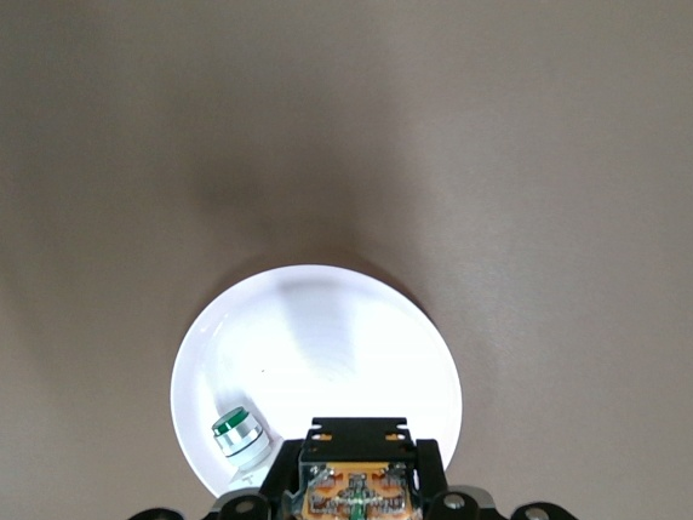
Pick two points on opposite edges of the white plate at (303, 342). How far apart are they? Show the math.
True size ≈ 17.7 cm
Edge pixels: (171, 390), (450, 356)
Size in pixels = √((450 − 171)² + (390 − 356)²) = 281 px
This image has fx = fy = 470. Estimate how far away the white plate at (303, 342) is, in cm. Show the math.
Depth = focal length × true size / size in pixels = 470 × 17.7 / 281 = 29.6 cm
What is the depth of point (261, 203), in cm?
28.8
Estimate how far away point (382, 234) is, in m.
0.291
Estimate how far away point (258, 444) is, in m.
0.294
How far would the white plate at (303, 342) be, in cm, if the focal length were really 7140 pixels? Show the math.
Depth = focal length × true size / size in pixels = 7140 × 17.7 / 281 = 449.7 cm
